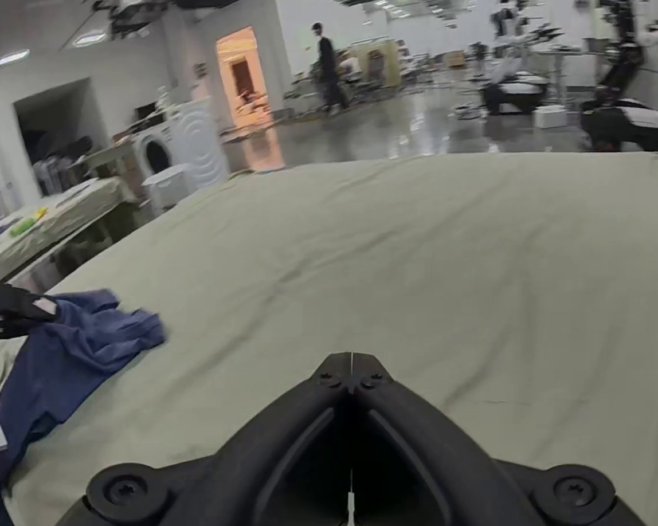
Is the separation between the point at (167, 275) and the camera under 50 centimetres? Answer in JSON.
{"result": false}
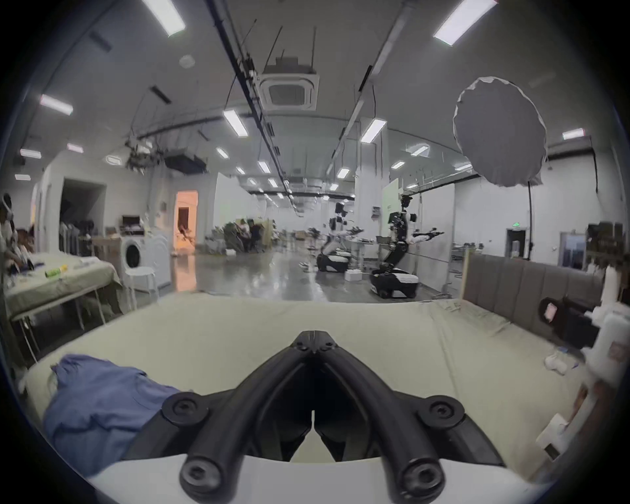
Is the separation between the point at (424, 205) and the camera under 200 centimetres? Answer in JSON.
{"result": false}
